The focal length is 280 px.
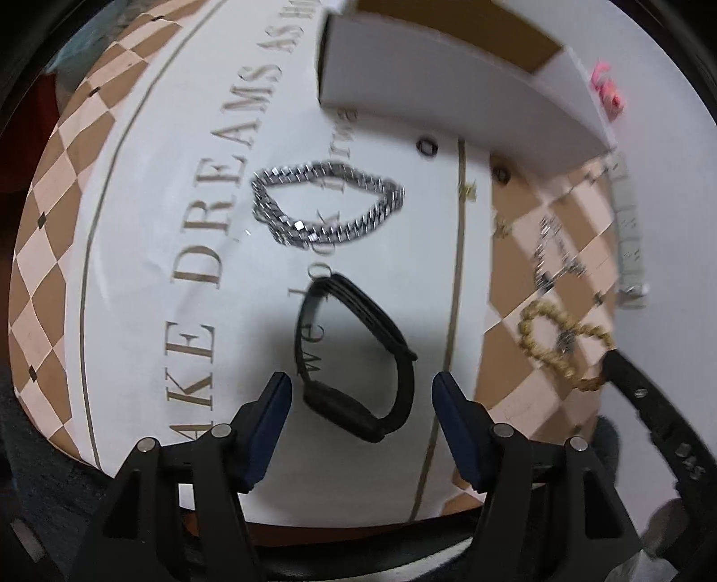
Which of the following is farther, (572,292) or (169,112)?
(572,292)

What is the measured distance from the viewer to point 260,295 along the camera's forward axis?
127 millimetres

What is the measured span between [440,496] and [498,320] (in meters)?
0.12

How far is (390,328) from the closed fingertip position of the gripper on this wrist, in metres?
0.03

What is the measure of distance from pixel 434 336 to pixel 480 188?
0.321ft

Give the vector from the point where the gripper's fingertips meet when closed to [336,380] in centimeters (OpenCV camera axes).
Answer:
(-1.2, 0.4, 0.4)

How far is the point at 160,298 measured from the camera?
0.12 meters

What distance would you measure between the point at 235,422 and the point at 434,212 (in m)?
0.14

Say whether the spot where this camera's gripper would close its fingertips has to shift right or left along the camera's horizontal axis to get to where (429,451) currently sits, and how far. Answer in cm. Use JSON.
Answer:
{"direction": "right", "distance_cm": 4.1}

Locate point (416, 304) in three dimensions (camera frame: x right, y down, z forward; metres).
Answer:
(0.029, 0.000, 0.142)

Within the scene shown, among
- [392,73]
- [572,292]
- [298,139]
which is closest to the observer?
[392,73]

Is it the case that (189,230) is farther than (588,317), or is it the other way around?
(588,317)

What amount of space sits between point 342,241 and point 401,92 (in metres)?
0.09

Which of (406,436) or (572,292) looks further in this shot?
(572,292)

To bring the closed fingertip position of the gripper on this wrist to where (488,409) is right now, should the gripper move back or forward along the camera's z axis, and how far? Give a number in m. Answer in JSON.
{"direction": "forward", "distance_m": 0.022}

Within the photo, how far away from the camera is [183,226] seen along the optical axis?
0.387 feet

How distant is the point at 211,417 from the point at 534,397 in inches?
8.18

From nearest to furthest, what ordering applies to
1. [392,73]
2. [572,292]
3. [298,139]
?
[392,73], [298,139], [572,292]

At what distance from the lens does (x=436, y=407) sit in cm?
10.5

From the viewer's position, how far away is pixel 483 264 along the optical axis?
5.93 inches

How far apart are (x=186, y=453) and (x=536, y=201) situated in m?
0.24

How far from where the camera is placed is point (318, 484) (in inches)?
5.19

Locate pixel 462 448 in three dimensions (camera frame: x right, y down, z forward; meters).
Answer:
(0.033, 0.047, 0.076)

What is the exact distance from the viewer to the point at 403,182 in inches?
5.55

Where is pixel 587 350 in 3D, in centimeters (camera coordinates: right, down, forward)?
(19.4, 4.0, 17.4)

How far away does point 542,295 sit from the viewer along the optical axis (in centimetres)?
16.1

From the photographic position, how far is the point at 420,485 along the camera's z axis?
0.14 metres
